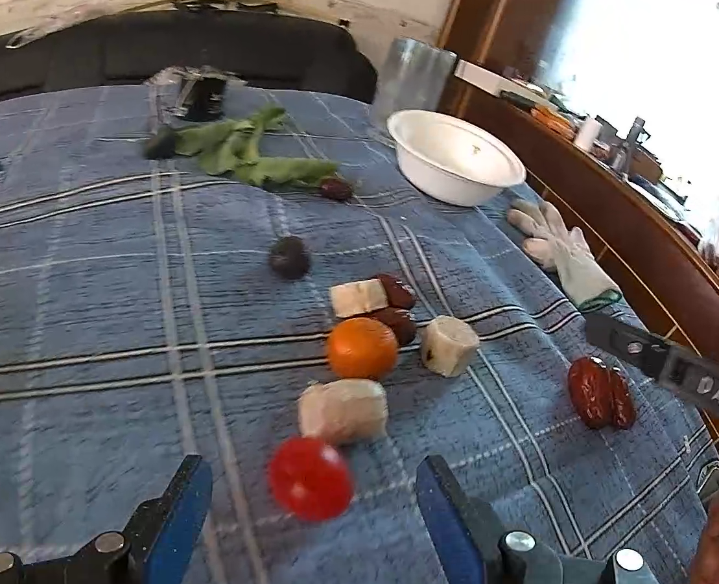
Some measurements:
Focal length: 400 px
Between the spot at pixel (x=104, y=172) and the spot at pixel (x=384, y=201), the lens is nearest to the spot at pixel (x=104, y=172).
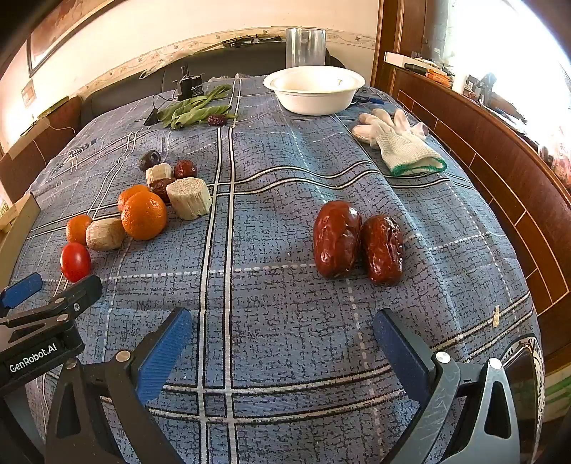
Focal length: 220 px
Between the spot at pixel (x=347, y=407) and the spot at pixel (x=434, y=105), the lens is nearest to the spot at pixel (x=347, y=407).
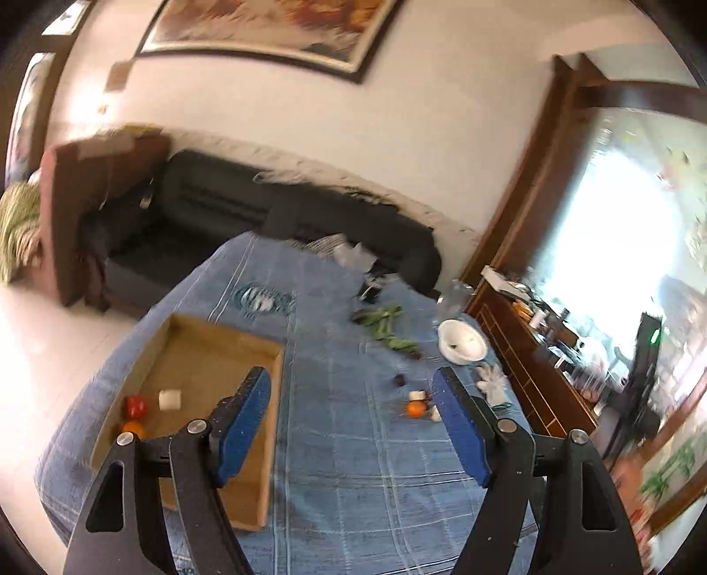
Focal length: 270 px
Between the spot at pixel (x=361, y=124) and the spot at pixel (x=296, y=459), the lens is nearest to the spot at pixel (x=296, y=459).
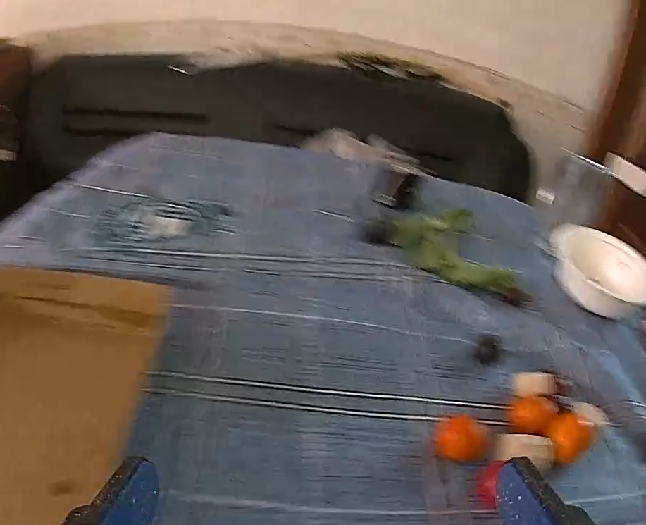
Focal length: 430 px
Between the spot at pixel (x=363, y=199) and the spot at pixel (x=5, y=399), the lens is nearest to the spot at pixel (x=5, y=399).
